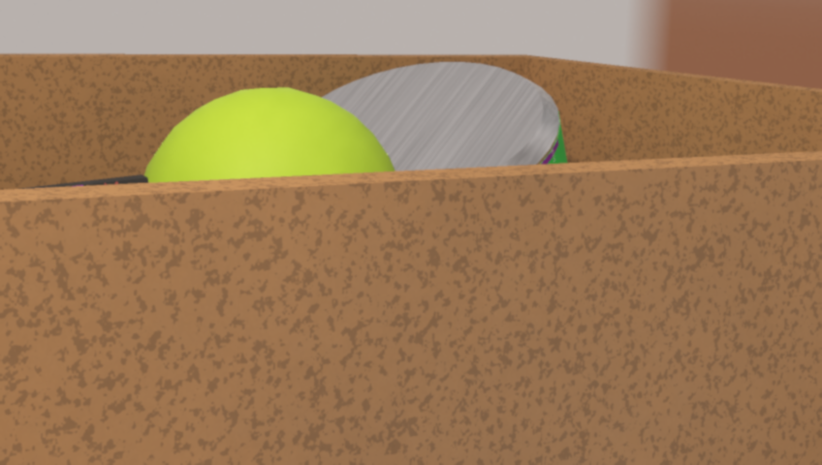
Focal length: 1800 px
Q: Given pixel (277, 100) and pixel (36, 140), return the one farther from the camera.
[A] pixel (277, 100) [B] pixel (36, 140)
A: [B]
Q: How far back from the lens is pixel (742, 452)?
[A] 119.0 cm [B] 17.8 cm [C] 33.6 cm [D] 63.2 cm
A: [C]
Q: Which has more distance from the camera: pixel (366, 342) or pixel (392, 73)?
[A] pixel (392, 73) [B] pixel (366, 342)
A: [A]
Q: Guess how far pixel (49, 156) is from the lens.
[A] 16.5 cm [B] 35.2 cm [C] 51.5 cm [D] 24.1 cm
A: [C]
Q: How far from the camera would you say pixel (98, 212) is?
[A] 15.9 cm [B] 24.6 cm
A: [B]
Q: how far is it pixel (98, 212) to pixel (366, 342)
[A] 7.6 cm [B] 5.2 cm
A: [B]
